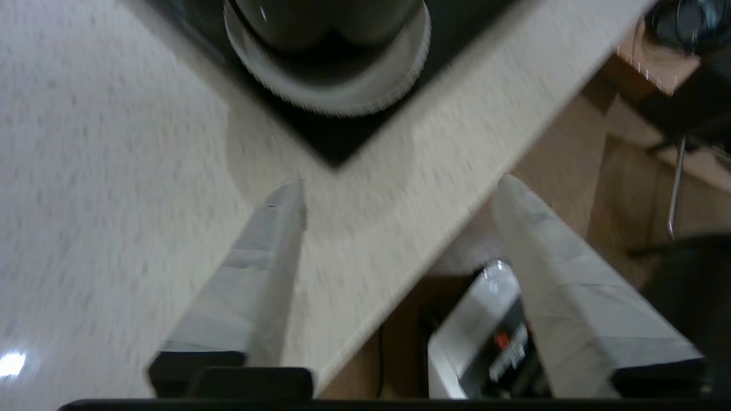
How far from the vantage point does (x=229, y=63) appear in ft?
0.65

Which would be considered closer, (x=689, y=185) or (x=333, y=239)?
(x=333, y=239)

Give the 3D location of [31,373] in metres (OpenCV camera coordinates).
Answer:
(-0.136, 0.065, 0.151)

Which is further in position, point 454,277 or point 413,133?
point 454,277

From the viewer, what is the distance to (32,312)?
0.16 metres

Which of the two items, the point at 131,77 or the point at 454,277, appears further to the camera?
the point at 454,277

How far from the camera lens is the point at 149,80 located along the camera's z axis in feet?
0.64

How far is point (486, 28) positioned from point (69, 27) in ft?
0.78

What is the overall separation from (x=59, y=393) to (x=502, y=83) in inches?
10.55

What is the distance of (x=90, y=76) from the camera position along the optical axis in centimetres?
19.1

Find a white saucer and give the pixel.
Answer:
(328,95)

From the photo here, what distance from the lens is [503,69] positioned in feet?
0.76

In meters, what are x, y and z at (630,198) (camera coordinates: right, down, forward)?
(0.925, -0.048, 1.303)

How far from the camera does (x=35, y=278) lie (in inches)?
6.33

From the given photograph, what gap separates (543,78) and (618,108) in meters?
1.47

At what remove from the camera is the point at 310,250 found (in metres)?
0.18

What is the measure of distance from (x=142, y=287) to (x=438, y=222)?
5.63 inches

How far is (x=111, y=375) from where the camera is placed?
0.15 meters
